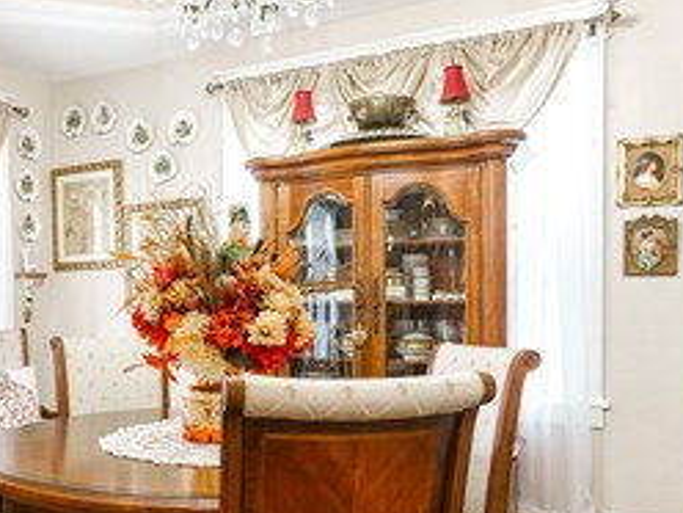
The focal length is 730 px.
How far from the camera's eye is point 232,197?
13.2 feet

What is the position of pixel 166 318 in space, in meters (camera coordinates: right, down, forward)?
(-0.50, 0.17, 1.97)

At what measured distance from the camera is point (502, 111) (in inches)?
141

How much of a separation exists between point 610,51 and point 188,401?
98.7 inches

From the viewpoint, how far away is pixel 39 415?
10.8ft

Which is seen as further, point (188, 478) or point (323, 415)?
point (188, 478)

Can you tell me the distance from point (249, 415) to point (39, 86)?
398cm

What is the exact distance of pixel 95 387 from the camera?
3.01 metres

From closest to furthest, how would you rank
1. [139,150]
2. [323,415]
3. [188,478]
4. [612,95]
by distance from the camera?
[323,415], [188,478], [612,95], [139,150]

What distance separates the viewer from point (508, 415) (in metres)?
1.88

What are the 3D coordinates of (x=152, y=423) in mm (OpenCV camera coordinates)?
(-646, 561, 2351)

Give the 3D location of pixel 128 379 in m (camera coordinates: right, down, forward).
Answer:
(-0.97, 0.55, 3.12)

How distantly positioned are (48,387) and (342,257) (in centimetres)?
209

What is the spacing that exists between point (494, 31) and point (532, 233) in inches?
36.9

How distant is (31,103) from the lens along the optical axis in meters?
4.33

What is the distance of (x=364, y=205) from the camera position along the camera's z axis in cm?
350

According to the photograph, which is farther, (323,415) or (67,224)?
(67,224)

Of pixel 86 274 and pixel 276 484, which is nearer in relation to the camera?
pixel 276 484

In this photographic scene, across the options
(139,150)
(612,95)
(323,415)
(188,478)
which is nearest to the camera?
(323,415)

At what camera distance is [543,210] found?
360cm

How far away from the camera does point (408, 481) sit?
130 centimetres

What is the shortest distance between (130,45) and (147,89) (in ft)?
1.11

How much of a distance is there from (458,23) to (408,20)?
25 centimetres
